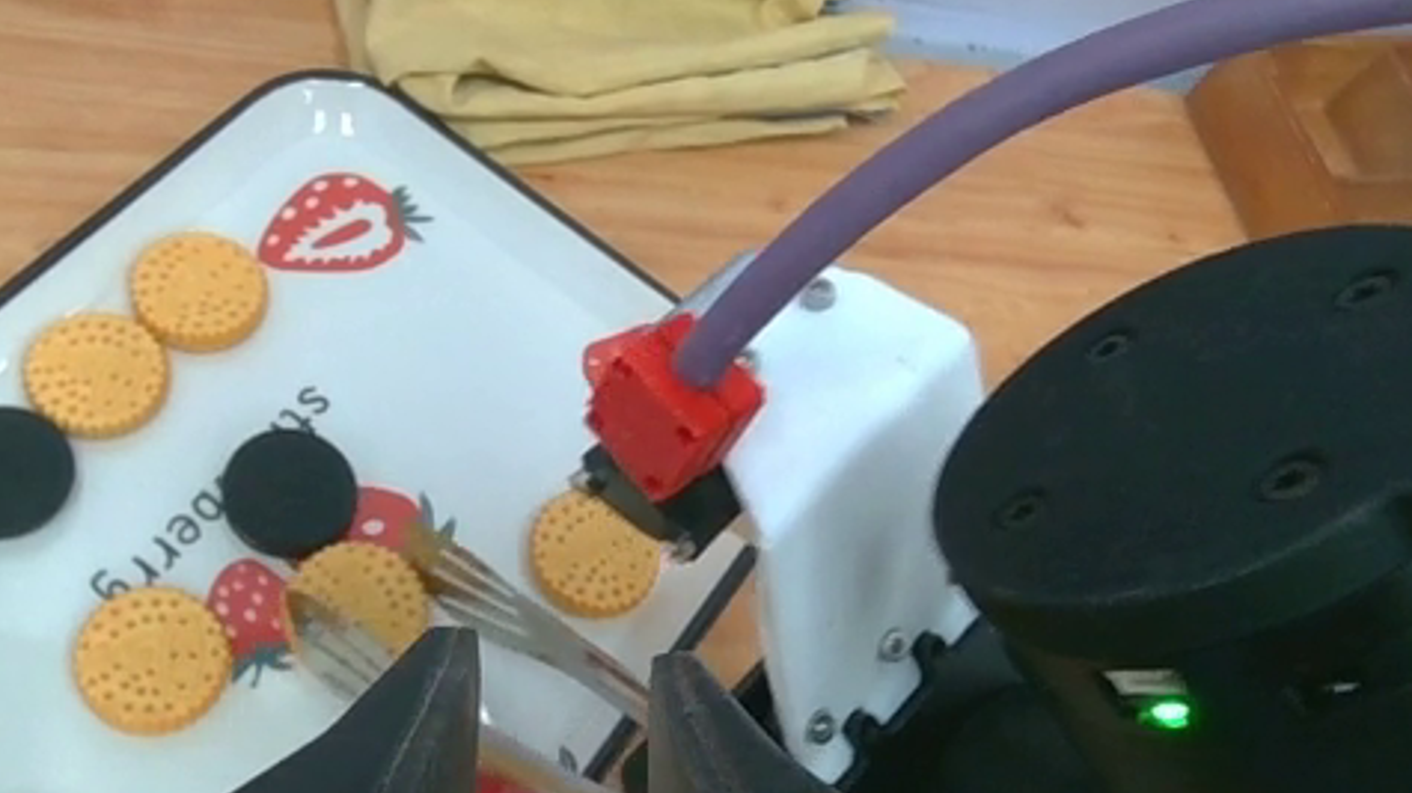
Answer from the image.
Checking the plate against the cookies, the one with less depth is the cookies.
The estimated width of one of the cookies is 4.8 cm.
